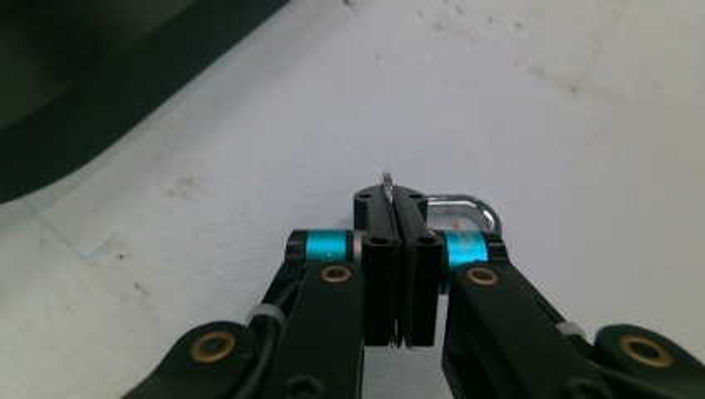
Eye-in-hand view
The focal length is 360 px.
(1) am i right that the spot at pixel (x=504, y=300) is further from camera than the spot at pixel (x=369, y=158)
A) No B) Yes
Solution: A)
(2) If I drew a straight line from the spot at pixel (x=369, y=158) to the shiny metal carabiner seen at (x=464, y=208), how long would it be?
A) 77 mm B) 42 mm
Solution: B)
(3) I want to know how far the shiny metal carabiner seen at (x=464, y=208) is from the camera.
A) 395 mm B) 195 mm C) 277 mm D) 137 mm
Solution: D)
